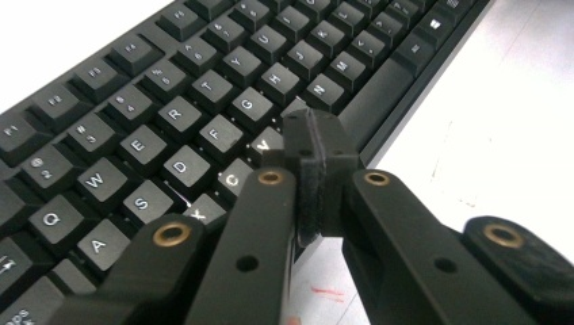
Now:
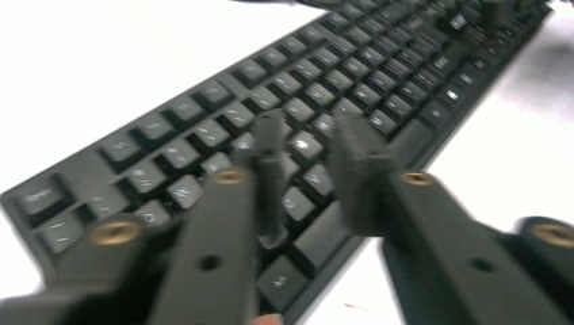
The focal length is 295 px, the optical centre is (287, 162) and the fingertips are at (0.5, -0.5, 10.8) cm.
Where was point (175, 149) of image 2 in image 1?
[85, 127]
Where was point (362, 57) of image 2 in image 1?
out of view
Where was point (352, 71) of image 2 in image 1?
[308, 5]
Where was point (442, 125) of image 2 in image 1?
[423, 64]
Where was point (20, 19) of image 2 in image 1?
out of view
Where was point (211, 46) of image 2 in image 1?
out of view
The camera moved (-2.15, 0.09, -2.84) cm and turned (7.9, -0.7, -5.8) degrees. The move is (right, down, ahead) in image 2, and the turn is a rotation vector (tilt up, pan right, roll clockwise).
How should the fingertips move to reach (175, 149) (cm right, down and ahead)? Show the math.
In image 1: (85, 127)
Lens distortion: small
Without the rotation = (85, 127) rotated by (-7.9, 0.7, 5.8) degrees = (95, 148)
Disparity in x = 95 - 175 = -80 px
Pixels from centre = 95 - 287 = -192 px
Depth = (focal length * move right - pixels from centre * move ahead) / disparity = (295 * (-2.15) - (-192) * (-2.84)) / (-80) = (-634.25 - 545.28) / (-80) = -1179.53 / (-80) = 14.7 cm
Right of the camera = (x - centre x) * depth / focal length = (175 - 287) * 14.7 / 295 = -5.6 cm
Down from the camera = (y - centre y) * depth / focal length = (149 - 162) * 14.7 / 295 = -0.6 cm
From the fingertips = (right, down, depth) - fingertips = (-5.6, -0.6, 14.7) - (0.5, -0.5, 10.8) = (-6.1, -0.1, 3.9) cm
Between the fingers? no
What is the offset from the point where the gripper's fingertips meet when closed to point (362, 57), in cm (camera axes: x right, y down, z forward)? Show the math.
In image 1: out of view, so can't triangulate
Depth by eye ~ 20.0 cm
Right of the camera = (x - centre x) * depth / focal length = (362 - 287) * 20.0 / 295 = 5.1 cm
Down from the camera = (y - centre y) * depth / focal length = (57 - 162) * 20.0 / 295 = -7.1 cm
From the fingertips = (right, down, depth) - fingertips = (5.1, -7.1, 20.0) - (0.5, -0.5, 10.8) = (4.6, -6.6, 9.2) cm
Between the fingers? no
